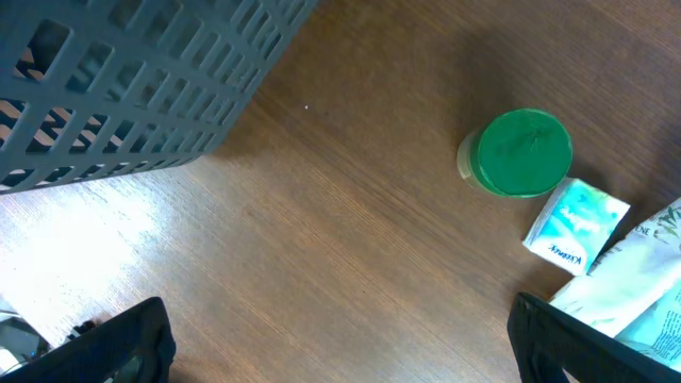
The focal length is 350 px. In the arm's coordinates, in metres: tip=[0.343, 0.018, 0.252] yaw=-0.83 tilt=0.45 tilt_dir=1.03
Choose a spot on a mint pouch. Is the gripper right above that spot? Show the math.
Mint pouch: at (582, 212)
Going straight down, the gripper lands at: (375, 220)
Gap right in the image ≈ 0.179 m
Gap up in the image ≈ 0.015 m
Image right, in the arm's axes = (cos(yaw), sin(yaw)) = (cos(-0.83), sin(-0.83)) = (0.675, -0.738)
Image up, in the arm's axes = (-sin(yaw), cos(yaw)) = (0.738, 0.675)
Move = gap right × image right + gap up × image up = 0.179 × (0.675, -0.738) + 0.015 × (0.738, 0.675) = (0.132, -0.122) m
New position = tip + move = (0.343, 0.018) + (0.132, -0.122) = (0.475, -0.104) m
Length of the move = √(0.132² + (-0.122)²) = 0.180 m
Lined up (within 0.02 m)? 0.180 ≥ 0.02, so no
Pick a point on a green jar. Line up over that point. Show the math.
Green jar: at (514, 155)
Going straight down, the gripper lands at: (375, 220)
Gap right in the image ≈ 0.104 m
Gap up in the image ≈ 0.058 m
Image right, in the arm's axes = (cos(yaw), sin(yaw)) = (cos(-0.83), sin(-0.83)) = (0.675, -0.738)
Image up, in the arm's axes = (-sin(yaw), cos(yaw)) = (0.738, 0.675)
Move = gap right × image right + gap up × image up = 0.104 × (0.675, -0.738) + 0.058 × (0.738, 0.675) = (0.113, -0.038) m
New position = tip + move = (0.343, 0.018) + (0.113, -0.038) = (0.456, -0.020) m
Length of the move = √(0.113² + (-0.038)²) = 0.119 m
Lined up already (within 0.02 m)? 0.119 ≥ 0.02, so no
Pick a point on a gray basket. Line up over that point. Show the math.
Gray basket: at (133, 73)
Going straight down, the gripper lands at: (375, 220)
Gap right in the image ≈ -0.127 m
Gap up in the image ≈ 0.095 m
Image right, in the arm's axes = (cos(yaw), sin(yaw)) = (cos(-0.83), sin(-0.83)) = (0.675, -0.738)
Image up, in the arm's axes = (-sin(yaw), cos(yaw)) = (0.738, 0.675)
Move = gap right × image right + gap up × image up = -0.127 × (0.675, -0.738) + 0.095 × (0.738, 0.675) = (-0.016, 0.158) m
New position = tip + move = (0.343, 0.018) + (-0.016, 0.158) = (0.327, 0.176) m
Length of the move = √((-0.016)² + 0.158²) = 0.159 m
Lined up already (within 0.02 m)? 0.159 ≥ 0.02, so no
